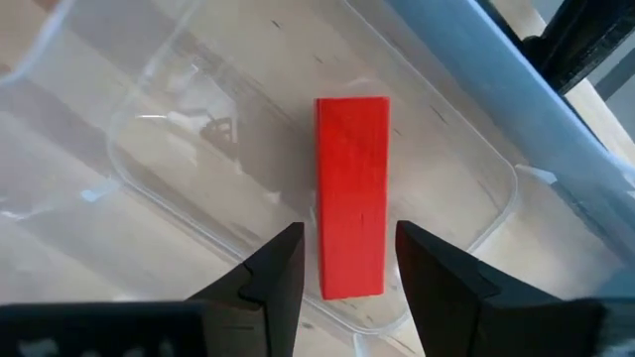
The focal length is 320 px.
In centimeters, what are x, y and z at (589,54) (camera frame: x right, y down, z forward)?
(9.1, -4.3, 10.9)

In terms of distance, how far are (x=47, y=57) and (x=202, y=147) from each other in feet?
0.229

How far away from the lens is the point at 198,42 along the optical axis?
0.136 meters

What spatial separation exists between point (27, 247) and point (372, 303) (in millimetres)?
174

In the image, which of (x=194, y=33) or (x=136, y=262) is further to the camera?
(x=136, y=262)

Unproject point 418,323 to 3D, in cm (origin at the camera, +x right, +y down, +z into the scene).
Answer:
(2.6, 3.9, 8.7)

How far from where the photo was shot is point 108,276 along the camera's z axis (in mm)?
157

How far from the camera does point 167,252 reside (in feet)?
0.518

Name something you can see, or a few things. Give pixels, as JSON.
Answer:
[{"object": "clear tray", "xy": [485, 158]}]

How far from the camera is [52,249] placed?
5.93 inches

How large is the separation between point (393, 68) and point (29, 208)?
0.177 meters

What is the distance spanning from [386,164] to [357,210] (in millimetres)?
23

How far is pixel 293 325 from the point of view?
0.085 m

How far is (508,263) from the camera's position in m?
0.181

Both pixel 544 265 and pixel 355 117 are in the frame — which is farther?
pixel 544 265

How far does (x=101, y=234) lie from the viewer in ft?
0.497

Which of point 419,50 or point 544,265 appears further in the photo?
point 544,265

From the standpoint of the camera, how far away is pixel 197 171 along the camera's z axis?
15.0 centimetres
